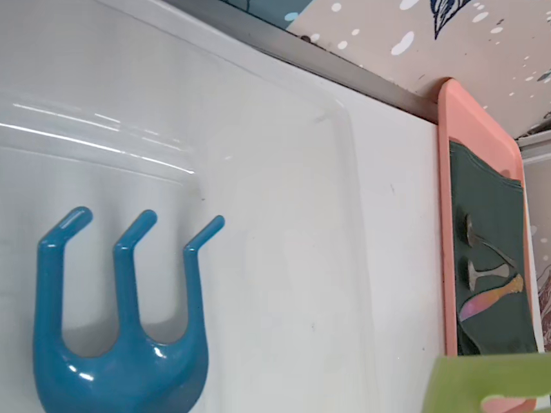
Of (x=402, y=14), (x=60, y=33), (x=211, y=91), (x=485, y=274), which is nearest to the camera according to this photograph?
(x=60, y=33)

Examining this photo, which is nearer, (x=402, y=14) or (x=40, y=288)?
(x=40, y=288)

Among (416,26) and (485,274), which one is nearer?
(416,26)

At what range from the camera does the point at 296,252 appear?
29.3cm

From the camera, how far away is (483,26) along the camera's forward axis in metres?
0.402

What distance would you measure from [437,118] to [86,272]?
398 millimetres

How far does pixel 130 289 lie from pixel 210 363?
0.057 meters

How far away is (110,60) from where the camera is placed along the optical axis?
0.237 meters

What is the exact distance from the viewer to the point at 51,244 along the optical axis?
19.8cm

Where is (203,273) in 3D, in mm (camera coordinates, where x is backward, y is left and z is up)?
(-247, 34, -34)

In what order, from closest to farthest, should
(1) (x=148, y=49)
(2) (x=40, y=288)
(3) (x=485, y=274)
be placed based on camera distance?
(2) (x=40, y=288) < (1) (x=148, y=49) < (3) (x=485, y=274)

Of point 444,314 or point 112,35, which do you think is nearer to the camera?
point 112,35

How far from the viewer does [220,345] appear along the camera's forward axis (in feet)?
0.803

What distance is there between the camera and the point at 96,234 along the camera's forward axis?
0.218 metres

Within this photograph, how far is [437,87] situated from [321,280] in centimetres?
29.3

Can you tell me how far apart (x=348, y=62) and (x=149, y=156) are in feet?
0.760

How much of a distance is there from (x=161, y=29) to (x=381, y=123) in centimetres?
19.8

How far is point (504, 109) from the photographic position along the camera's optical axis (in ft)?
1.974

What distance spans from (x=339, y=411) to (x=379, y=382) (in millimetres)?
51

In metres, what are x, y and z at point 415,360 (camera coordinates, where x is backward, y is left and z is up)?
(-0.366, -0.126, -0.131)

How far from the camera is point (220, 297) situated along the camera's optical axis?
250mm

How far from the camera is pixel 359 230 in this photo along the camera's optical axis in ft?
1.126

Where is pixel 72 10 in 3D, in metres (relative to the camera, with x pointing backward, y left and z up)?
(-0.231, 0.082, 0.078)
